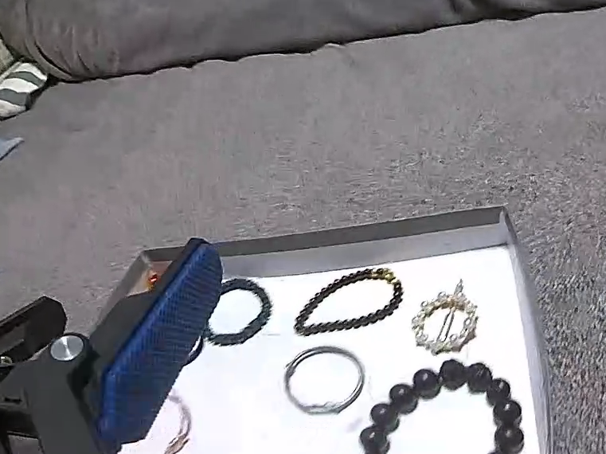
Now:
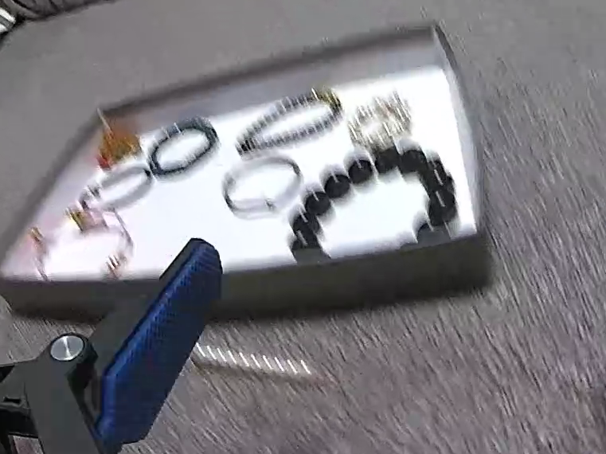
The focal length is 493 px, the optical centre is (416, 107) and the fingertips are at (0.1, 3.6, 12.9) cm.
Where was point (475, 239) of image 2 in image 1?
out of view
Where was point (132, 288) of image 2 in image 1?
out of view
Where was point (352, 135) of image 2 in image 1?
[416, 333]
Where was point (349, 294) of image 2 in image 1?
out of view
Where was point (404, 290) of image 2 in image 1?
out of view
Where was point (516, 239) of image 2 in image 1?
out of view
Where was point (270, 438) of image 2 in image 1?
out of view
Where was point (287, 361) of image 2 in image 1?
out of view
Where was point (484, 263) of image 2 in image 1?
out of view
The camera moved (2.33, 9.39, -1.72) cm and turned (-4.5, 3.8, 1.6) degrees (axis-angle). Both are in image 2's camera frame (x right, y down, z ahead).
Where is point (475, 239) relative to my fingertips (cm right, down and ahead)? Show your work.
In image 1: out of view, so can't triangulate
Estimated depth ≈ 17.2 cm
Right of the camera = (x - centre x) * depth / focal length = (475 - 416) * 17.2 / 493 = 2.1 cm
Down from the camera = (y - centre y) * depth / focal length = (239 - 107) * 17.2 / 493 = 4.6 cm
Offset = (right, down, depth) - fingertips = (2.1, 4.6, 17.2) - (0.1, 3.6, 12.9) = (2.0, 1.0, 4.3) cm
If I closed now, would that point be between the fingertips? no
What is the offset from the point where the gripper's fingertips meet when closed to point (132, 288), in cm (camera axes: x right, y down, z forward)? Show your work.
In image 1: out of view, so can't triangulate
Estimated depth ≈ 18.2 cm
Right of the camera ≈ -12.6 cm
Down from the camera ≈ 8.1 cm
Offset = (right, down, depth) - fingertips = (-12.6, 8.1, 18.2) - (0.1, 3.6, 12.9) = (-12.7, 4.5, 5.3) cm
If I closed now, would that point be between the fingertips? no
